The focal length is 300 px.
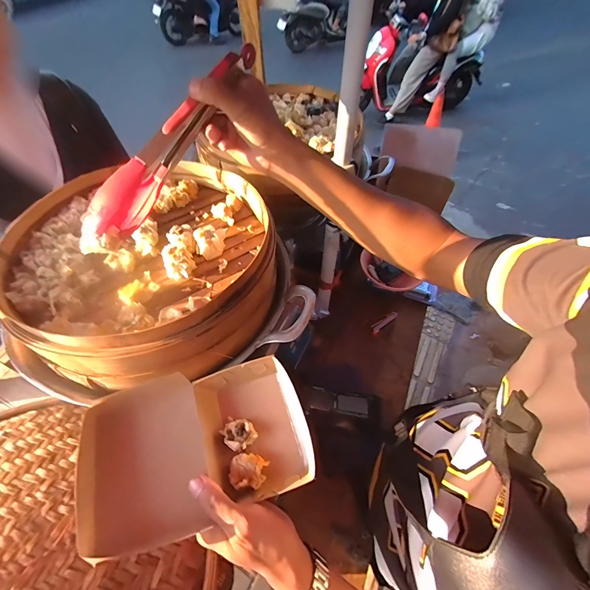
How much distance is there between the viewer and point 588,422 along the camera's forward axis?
0.688 feet

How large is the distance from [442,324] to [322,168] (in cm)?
166.6

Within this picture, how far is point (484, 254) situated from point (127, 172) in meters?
0.399

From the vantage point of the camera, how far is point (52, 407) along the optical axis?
414 mm

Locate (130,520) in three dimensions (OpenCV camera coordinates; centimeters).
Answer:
(-14.5, 19.8, 26.3)

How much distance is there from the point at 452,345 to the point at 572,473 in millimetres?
1618

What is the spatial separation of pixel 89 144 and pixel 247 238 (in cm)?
52.6

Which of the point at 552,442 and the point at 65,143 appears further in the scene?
the point at 65,143

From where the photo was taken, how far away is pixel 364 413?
2.019 feet

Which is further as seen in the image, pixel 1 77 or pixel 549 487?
pixel 1 77

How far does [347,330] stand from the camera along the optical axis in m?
0.766

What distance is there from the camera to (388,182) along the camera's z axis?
2.880 feet

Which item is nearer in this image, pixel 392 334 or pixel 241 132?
pixel 241 132

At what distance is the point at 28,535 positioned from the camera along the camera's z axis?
0.925 feet

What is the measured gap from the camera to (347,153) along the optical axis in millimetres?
482

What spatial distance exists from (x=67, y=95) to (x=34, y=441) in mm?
721

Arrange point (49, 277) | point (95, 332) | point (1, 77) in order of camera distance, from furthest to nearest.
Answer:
1. point (1, 77)
2. point (49, 277)
3. point (95, 332)

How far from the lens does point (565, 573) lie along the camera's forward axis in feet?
0.578

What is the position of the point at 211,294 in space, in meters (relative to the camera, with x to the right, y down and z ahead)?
(-0.122, -0.001, 0.439)

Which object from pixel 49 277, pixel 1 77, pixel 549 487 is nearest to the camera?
pixel 549 487

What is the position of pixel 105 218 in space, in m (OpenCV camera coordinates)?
(-0.199, -0.080, 0.315)

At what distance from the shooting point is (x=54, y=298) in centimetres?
40.7

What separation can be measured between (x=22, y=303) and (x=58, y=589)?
0.321 metres
